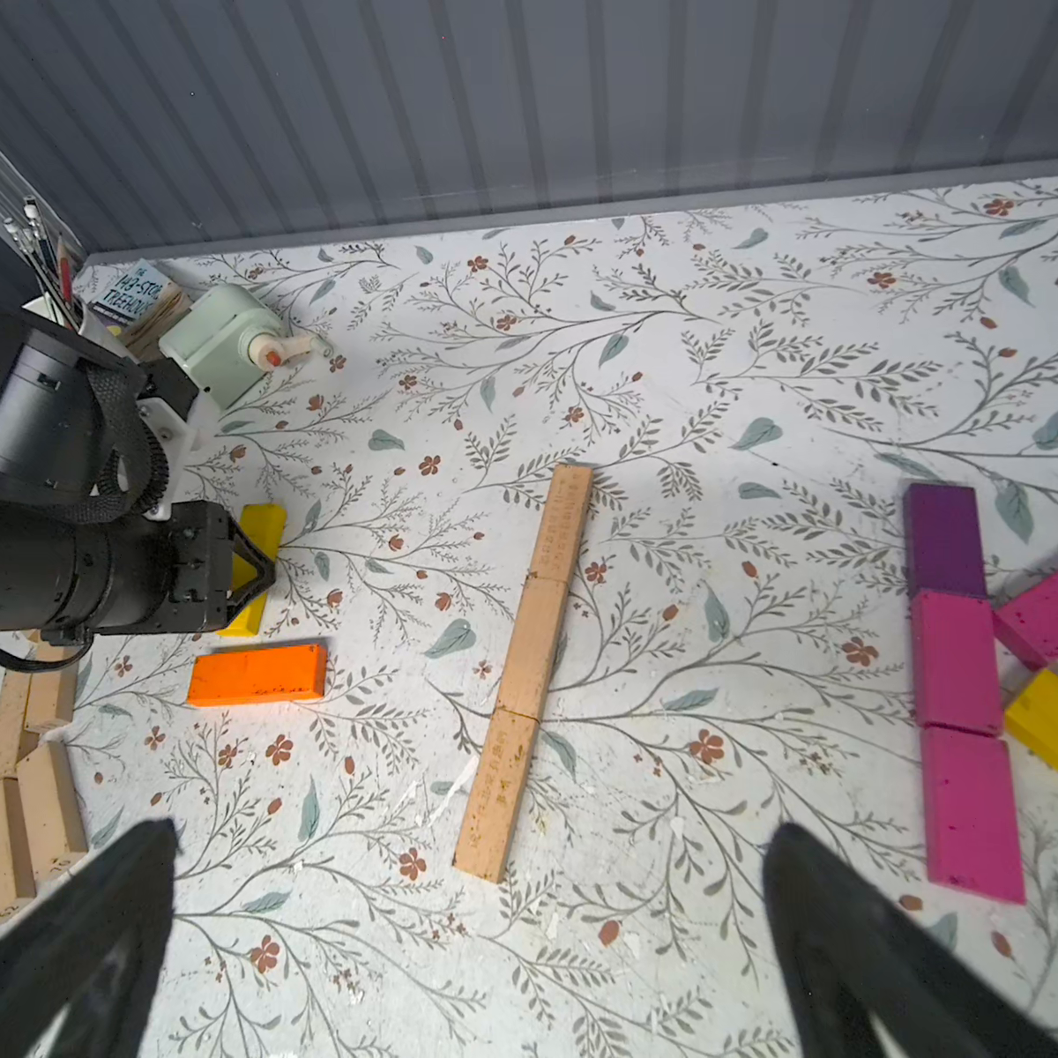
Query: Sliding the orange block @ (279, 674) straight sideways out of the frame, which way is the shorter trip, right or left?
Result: Left.
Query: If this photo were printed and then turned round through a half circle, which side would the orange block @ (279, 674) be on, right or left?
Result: Right.
